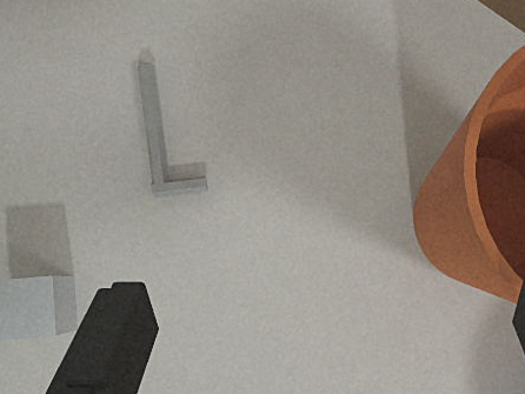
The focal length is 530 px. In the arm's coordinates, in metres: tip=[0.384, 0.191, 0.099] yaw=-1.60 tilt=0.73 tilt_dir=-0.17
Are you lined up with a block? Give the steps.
Block: at (32, 307)
Where the gripper would land if it went straight down: (306, 293)
Error right in the picture ≈ -0.100 m
Error up in the picture ≈ -0.002 m
Picture right, in the arm's axes = (cos(yaw), sin(yaw)) = (cos(-1.60), sin(-1.60)) = (-0.029, -1.000)
Picture up, in the arm's axes = (-sin(yaw), cos(yaw)) = (1.000, -0.029)
Move = error right × picture right + error up × picture up = -0.100 × (-0.029, -1.000) + (-0.002) × (1.000, -0.029) = (0.001, 0.100) m
Target = tip + move = (0.384, 0.191) + (0.001, 0.100) = (0.385, 0.291) m
Length of the move = √(0.001² + 0.100²) = 0.100 m
Lined up (within 0.02 m)? 0.100 ≥ 0.02, so no
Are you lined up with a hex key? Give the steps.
Hex key: at (157, 141)
Where the gripper would land if it went straight down: (306, 293)
Error right in the picture ≈ -0.060 m
Error up in the picture ≈ 0.063 m
Picture right, in the arm's axes = (cos(yaw), sin(yaw)) = (cos(-1.60), sin(-1.60)) = (-0.029, -1.000)
Picture up, in the arm's axes = (-sin(yaw), cos(yaw)) = (1.000, -0.029)
Move = error right × picture right + error up × picture up = -0.060 × (-0.029, -1.000) + 0.063 × (1.000, -0.029) = (0.065, 0.058) m
Target = tip + move = (0.384, 0.191) + (0.065, 0.058) = (0.449, 0.249) m
Length of the move = √(0.065² + 0.058²) = 0.087 m
Lined up (within 0.02 m)? 0.087 ≥ 0.02, so no
